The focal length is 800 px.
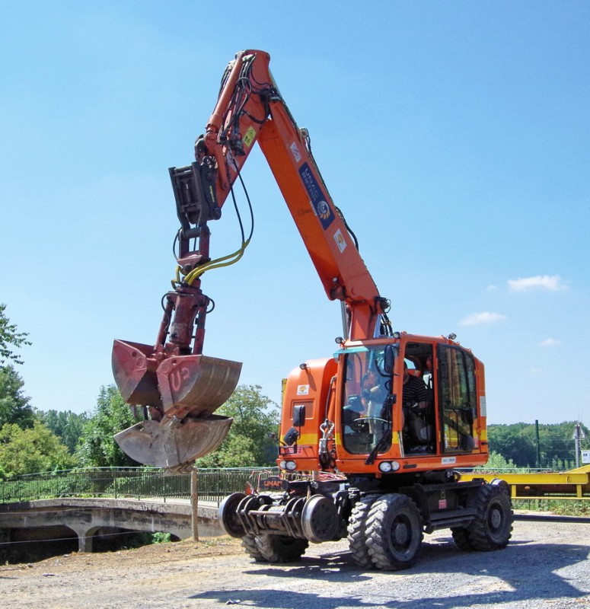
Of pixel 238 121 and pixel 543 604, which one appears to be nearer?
pixel 543 604

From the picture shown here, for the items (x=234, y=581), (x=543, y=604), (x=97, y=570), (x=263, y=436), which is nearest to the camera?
(x=543, y=604)

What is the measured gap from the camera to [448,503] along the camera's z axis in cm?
1194

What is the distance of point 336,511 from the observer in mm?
10758

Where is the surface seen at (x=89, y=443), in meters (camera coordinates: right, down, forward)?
(-12.22, 8.26, 47.66)

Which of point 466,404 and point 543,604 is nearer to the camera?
point 543,604

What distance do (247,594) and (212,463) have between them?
104 ft

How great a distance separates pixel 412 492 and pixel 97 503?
21.3 metres

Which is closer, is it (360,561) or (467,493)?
(360,561)

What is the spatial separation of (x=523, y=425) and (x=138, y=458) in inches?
2275

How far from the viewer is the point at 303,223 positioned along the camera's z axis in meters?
12.5

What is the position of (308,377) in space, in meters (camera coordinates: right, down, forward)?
(0.21, 1.11, 12.16)

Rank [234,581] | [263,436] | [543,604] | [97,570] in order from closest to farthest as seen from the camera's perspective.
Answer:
1. [543,604]
2. [234,581]
3. [97,570]
4. [263,436]

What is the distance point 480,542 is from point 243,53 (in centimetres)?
807

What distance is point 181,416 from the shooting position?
8031 mm

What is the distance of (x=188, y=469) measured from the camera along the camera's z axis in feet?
27.4

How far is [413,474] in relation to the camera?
11734 mm

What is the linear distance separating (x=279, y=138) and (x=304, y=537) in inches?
228

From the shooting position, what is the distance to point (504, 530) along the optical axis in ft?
41.2

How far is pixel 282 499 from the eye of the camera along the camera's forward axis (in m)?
11.1

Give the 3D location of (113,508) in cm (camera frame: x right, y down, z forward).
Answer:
(-660, 739, 2909)

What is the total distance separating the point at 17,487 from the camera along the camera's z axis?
36.9 m

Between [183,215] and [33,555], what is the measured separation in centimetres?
2680
